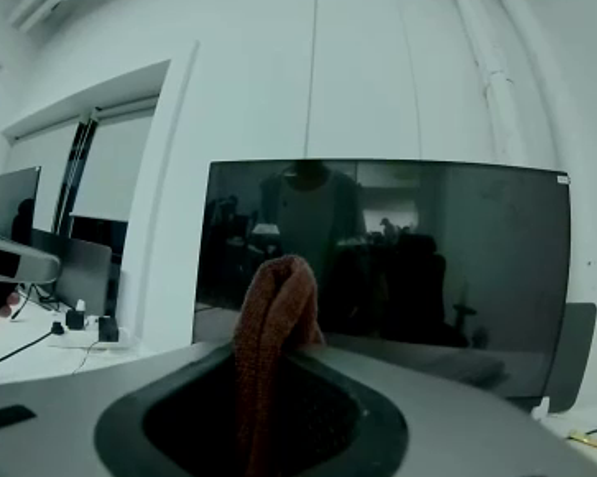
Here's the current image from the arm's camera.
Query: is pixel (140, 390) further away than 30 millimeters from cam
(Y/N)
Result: Y
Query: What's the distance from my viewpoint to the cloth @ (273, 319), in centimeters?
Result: 9.5 centimeters
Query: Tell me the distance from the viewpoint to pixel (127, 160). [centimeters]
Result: 99.3 centimeters
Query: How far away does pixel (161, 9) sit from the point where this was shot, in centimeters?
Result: 87.6 centimeters
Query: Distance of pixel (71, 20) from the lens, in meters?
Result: 1.170 meters
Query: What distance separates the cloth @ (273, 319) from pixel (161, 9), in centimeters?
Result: 162.3 centimeters
